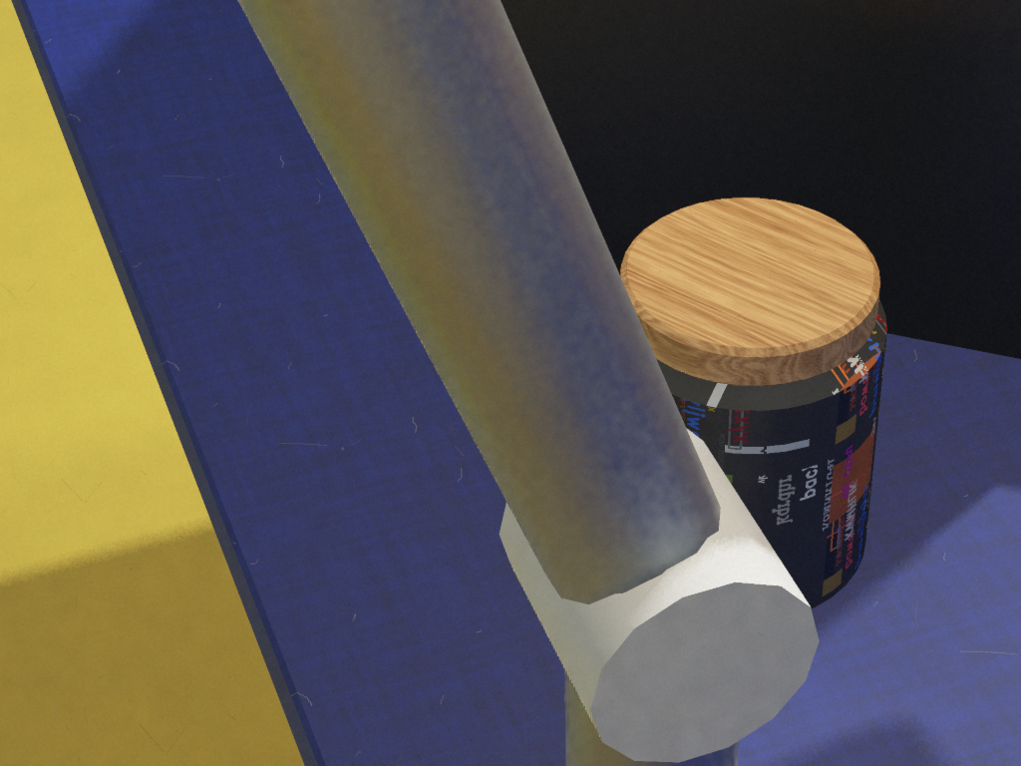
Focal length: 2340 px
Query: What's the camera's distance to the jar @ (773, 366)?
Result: 70.0 cm
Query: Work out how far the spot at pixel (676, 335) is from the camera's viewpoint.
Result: 70.4 cm
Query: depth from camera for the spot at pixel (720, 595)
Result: 53.3 cm
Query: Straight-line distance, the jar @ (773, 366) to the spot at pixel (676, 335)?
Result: 3.0 cm
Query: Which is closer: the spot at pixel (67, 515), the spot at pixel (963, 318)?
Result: the spot at pixel (963, 318)
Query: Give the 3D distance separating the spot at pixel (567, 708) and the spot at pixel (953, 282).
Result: 32.8 cm
